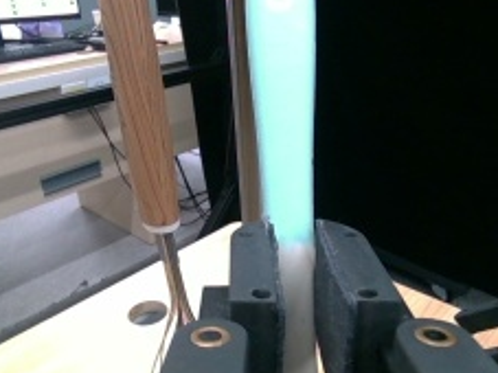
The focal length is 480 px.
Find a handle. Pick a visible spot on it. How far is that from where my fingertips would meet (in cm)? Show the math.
Where the fingertips would meet: pixel (284, 266), depth ~ 11.4 cm
Handle: pixel (132, 53), depth ~ 16.6 cm
Forward = object depth - fingertip depth = 16.6 - 11.4 = 5.2 cm
Right of the fingertips ~ -4.9 cm
Down from the fingertips ~ -7.1 cm
Total distance = sqrt(forward**2 + right**2 + down**2) = sqrt(5.2**2 + (-4.9)**2 + (-7.1)**2) = 10.1 cm
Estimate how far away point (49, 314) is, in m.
1.53
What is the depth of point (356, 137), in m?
1.19
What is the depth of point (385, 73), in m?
1.05
